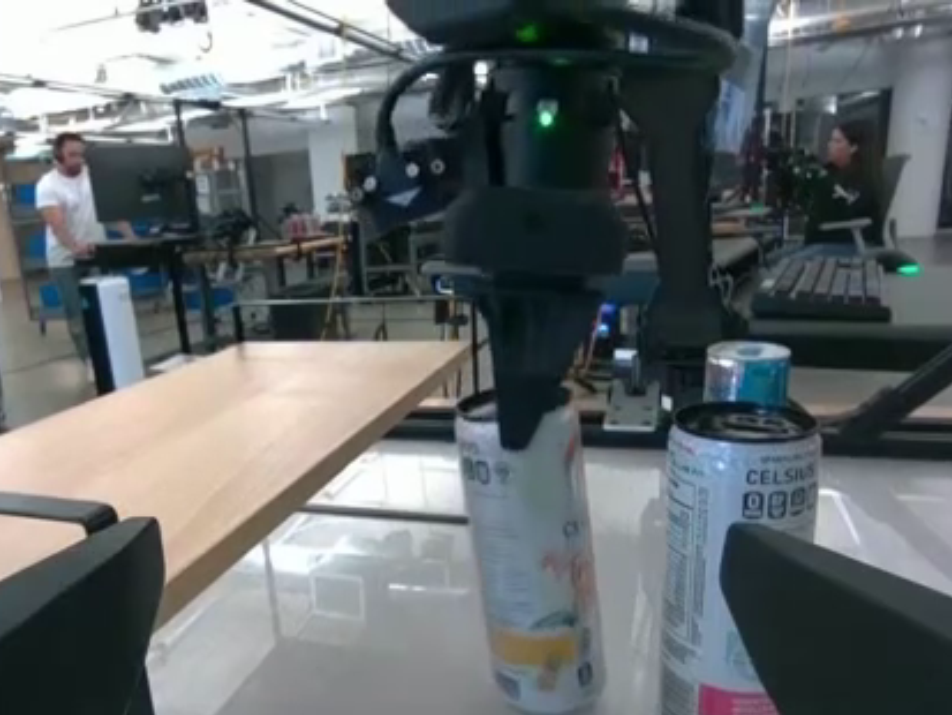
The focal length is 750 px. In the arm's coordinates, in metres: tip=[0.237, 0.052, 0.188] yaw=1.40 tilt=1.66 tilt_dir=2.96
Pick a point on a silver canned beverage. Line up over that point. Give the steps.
Silver canned beverage: pixel (748, 367)
Going straight down, the gripper lands: below the image
Offset right in the image ≈ 0.146 m
Offset up in the image ≈ 0.212 m
Image right, in the arm's axes = (cos(yaw), sin(yaw)) = (cos(1.40), sin(1.40)) = (0.170, 0.985)
Image up, in the arm's axes = (-sin(yaw), cos(yaw)) = (-0.985, 0.170)
Move = offset right × image right + offset up × image up = 0.146 × (0.170, 0.985) + 0.212 × (-0.985, 0.170) = (-0.184, 0.180) m
Goal = tip + move = (0.237, 0.052) + (-0.184, 0.180) = (0.053, 0.232) m
Length of the move = √((-0.184)² + 0.180²) = 0.257 m
Lined up before the move (within 0.02 m)? 0.257 ≥ 0.02, so no
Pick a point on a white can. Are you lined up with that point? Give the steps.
White can: pixel (522, 483)
Going straight down, the gripper lands: below the image
Offset right in the image ≈ 0.049 m
Offset up in the image ≈ 0.216 m
Image right, in the arm's axes = (cos(yaw), sin(yaw)) = (cos(1.40), sin(1.40)) = (0.170, 0.985)
Image up, in the arm's axes = (-sin(yaw), cos(yaw)) = (-0.985, 0.170)
Move = offset right × image right + offset up × image up = 0.049 × (0.170, 0.985) + 0.216 × (-0.985, 0.170) = (-0.204, 0.085) m
Goal = tip + move = (0.237, 0.052) + (-0.204, 0.085) = (0.033, 0.137) m
Length of the move = √((-0.204)² + 0.085²) = 0.221 m
Lined up (within 0.02 m)? 0.221 ≥ 0.02, so no
